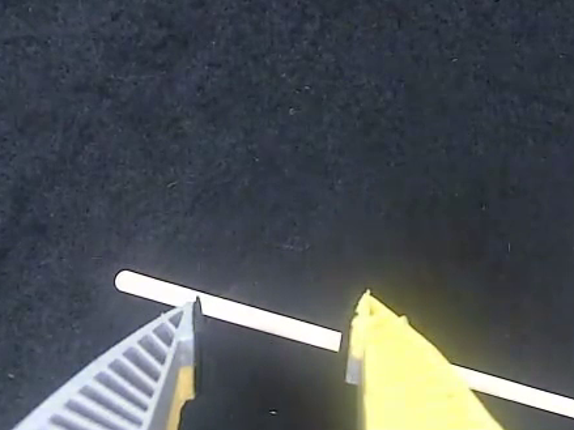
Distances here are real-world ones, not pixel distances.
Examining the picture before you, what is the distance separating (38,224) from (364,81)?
0.347ft

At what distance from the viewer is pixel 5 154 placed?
15.9 cm

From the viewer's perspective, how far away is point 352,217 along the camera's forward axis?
0.18 m

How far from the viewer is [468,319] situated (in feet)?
0.61

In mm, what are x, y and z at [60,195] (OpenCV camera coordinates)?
(-62, -5, 161)

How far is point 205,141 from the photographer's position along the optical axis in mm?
173

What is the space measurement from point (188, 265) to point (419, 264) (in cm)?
7.0

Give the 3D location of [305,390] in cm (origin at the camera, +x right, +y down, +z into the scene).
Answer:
(0.5, 5.0, 17.0)

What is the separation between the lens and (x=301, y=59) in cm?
18.5

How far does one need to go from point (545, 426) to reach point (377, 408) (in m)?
0.12

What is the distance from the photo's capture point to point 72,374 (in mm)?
155

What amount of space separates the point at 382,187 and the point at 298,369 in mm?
61

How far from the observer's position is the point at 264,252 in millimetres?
173

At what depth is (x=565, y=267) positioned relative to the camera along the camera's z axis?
0.20 meters

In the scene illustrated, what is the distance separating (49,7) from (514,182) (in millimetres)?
151

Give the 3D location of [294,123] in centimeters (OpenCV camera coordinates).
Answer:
(0.2, -2.8, 18.1)

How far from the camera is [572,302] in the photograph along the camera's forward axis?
7.70 inches

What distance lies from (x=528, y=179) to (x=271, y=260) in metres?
0.09
